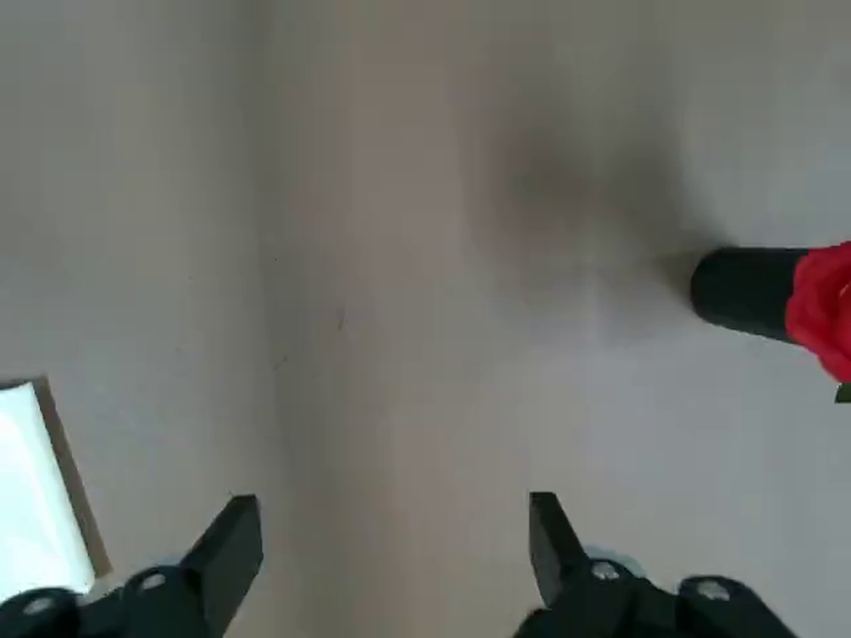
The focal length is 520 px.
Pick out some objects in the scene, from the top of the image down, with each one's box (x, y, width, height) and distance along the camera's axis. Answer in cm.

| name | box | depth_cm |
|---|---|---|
| red artificial rose | [786, 242, 65, 141] | 31.0 |
| black cylindrical vase | [690, 247, 117, 96] | 51.2 |

